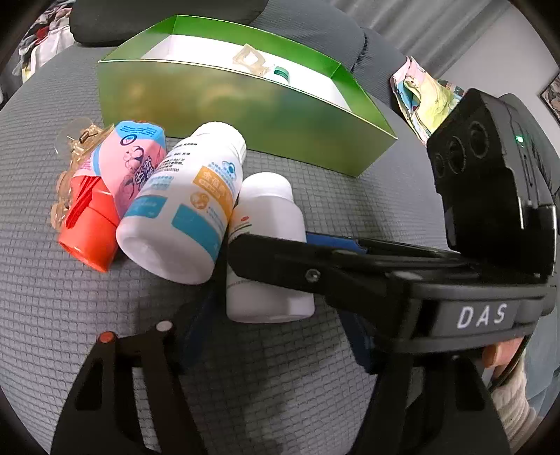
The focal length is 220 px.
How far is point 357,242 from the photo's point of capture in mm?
134

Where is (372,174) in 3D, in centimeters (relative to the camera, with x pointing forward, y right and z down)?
(25.1, 11.6, -7.0)

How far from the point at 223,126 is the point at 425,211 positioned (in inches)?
12.65

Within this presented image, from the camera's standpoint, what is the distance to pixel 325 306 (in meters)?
0.139

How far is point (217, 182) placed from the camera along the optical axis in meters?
0.094

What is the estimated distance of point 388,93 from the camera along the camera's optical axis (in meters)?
0.521

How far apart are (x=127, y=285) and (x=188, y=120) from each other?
0.401 ft

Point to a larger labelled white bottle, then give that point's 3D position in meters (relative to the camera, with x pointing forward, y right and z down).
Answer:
(186, 207), at (0.079, -0.037, -0.009)

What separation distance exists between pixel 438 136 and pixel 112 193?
18.2 centimetres

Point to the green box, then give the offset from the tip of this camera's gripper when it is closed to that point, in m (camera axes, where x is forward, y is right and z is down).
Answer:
[245,109], offset (0.007, -0.026, -0.123)

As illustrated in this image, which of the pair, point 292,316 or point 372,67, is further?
point 372,67

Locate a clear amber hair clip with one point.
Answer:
[77, 140]

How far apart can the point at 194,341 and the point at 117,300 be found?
2.24 inches

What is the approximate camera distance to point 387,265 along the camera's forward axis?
0.062m

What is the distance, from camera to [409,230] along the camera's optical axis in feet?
0.775

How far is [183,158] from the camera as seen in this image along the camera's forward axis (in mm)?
91

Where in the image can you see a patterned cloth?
(424, 98)

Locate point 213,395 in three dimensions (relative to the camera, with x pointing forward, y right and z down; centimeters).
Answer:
(8.4, -3.6, 8.7)

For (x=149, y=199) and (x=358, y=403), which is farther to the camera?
(x=358, y=403)

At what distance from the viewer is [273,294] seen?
89mm

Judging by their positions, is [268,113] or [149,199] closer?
[149,199]
